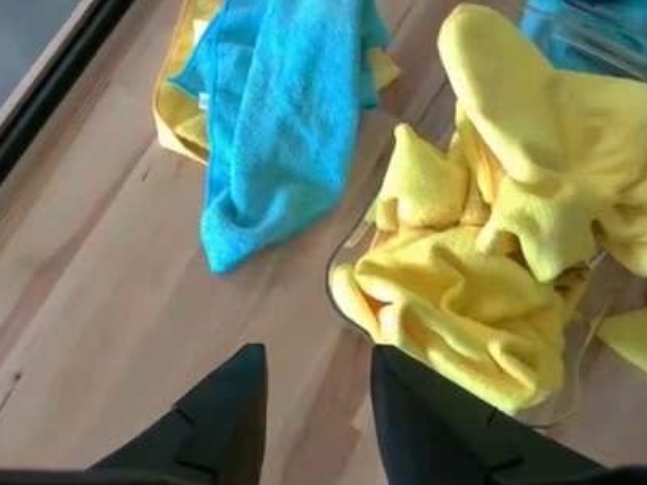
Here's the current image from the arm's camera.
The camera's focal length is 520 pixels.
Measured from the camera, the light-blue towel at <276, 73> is forty-one centimetres away.
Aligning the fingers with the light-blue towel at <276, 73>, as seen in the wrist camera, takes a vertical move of seven centimetres up.
